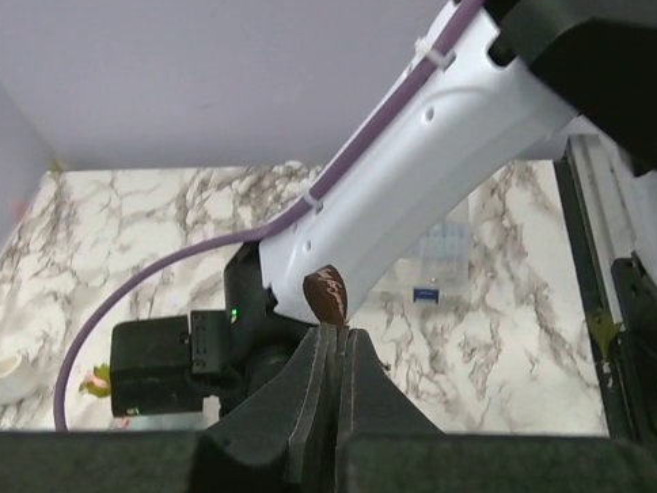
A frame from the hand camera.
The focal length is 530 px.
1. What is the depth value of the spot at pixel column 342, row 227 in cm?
approximately 27.0 cm
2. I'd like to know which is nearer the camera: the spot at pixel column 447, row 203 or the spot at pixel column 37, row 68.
the spot at pixel column 447, row 203
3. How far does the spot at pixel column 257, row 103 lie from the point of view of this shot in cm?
approximately 71.8 cm
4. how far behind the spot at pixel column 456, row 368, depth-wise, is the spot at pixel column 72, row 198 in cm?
approximately 23.8 cm
